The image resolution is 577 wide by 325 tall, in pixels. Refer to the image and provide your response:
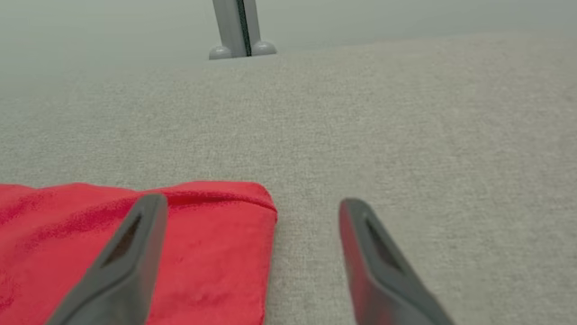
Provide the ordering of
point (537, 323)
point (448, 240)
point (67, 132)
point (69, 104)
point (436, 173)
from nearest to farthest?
1. point (537, 323)
2. point (448, 240)
3. point (436, 173)
4. point (67, 132)
5. point (69, 104)

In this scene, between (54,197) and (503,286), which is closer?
(503,286)

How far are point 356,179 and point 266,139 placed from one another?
7.2 cm

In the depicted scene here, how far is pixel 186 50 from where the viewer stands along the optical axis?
0.727 meters

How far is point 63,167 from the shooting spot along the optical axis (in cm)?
30.4

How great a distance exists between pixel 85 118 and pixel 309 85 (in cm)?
18.7

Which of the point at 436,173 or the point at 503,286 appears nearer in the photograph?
the point at 503,286

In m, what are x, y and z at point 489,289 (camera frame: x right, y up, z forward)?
(0.092, -0.058, 0.206)

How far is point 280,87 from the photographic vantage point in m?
0.363

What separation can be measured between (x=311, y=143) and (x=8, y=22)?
0.660 metres

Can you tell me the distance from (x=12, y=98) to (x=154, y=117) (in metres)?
0.180

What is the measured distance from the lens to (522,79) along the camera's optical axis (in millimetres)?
339

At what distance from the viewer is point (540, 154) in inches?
10.70

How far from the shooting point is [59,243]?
20.9 centimetres

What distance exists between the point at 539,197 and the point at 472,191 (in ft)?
0.113

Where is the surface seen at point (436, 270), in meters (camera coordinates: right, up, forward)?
(0.071, -0.052, 0.215)

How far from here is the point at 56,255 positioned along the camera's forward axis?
20.4 centimetres

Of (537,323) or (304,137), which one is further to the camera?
(304,137)

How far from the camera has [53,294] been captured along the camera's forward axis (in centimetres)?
19.0

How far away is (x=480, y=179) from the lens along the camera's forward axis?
0.259 metres

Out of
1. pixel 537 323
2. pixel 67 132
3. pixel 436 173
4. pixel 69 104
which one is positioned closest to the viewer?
pixel 537 323

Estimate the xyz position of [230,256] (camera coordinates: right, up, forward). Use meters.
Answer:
(-0.027, -0.043, 0.201)

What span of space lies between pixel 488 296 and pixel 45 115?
36.3 cm
